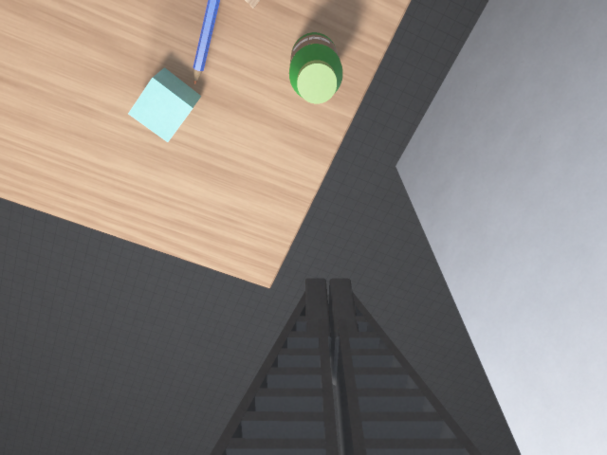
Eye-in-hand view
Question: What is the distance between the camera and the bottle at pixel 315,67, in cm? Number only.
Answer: 35.4

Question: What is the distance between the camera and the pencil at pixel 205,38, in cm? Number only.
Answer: 43.6

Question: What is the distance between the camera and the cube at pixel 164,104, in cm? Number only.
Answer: 43.3

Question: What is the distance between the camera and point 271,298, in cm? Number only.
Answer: 150.6

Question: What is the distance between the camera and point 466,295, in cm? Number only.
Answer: 75.9

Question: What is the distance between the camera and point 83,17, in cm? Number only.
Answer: 43.6

